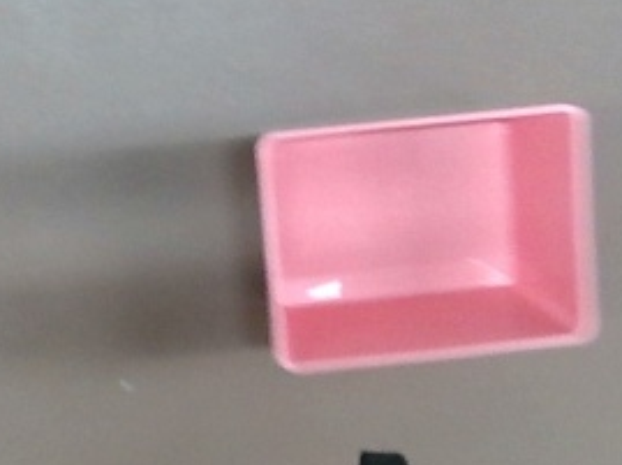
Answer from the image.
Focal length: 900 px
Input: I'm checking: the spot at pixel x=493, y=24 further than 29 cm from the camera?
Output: yes
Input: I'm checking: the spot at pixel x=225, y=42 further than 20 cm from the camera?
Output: yes
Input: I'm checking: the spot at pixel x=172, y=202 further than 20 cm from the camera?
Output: yes
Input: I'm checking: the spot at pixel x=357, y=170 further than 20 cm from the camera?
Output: yes
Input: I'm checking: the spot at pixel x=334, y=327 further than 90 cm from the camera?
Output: no
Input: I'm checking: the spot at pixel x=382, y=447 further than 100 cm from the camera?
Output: no
